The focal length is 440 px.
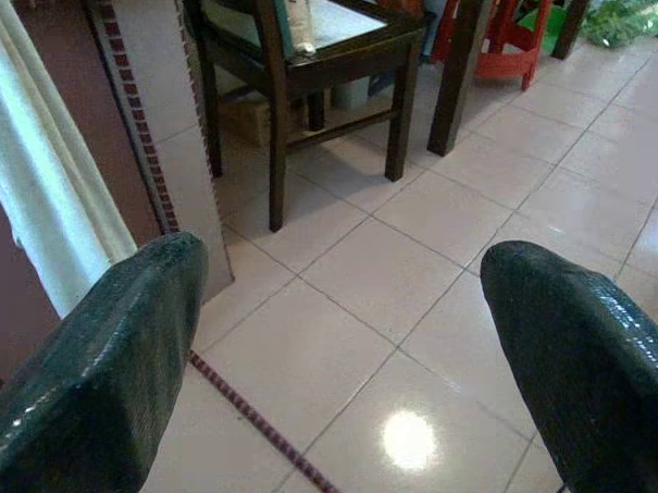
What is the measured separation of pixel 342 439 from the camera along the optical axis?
0.80 metres

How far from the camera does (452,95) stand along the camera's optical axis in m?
1.19

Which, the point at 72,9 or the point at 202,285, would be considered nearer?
the point at 202,285

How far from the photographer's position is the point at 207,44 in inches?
38.27

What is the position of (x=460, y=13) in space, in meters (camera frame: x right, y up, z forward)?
(0.323, 0.575, 1.065)

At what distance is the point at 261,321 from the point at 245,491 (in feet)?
1.06

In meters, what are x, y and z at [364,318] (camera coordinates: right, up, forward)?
(0.076, -0.154, 0.946)

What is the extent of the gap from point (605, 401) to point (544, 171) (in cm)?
136.7

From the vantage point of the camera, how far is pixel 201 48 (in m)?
0.99

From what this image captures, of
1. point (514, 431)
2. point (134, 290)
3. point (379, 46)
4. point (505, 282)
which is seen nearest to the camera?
point (134, 290)

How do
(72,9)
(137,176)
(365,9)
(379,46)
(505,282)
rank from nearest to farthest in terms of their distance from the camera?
(505,282) → (72,9) → (137,176) → (379,46) → (365,9)

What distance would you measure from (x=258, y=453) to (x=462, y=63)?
1029 mm

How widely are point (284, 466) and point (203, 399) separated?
0.20 m

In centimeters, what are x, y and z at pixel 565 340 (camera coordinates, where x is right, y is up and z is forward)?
(3.9, -1.5, 7.2)

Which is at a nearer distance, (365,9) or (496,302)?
(496,302)

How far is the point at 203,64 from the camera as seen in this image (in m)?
1.03

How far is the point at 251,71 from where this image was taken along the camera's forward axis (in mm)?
875

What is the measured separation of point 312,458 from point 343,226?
1.824ft

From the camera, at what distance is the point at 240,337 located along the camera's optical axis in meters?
0.92

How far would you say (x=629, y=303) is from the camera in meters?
0.07

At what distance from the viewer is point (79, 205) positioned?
1.628ft

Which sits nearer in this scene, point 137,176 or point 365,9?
point 137,176

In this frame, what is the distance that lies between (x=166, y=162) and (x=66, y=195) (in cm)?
23.7
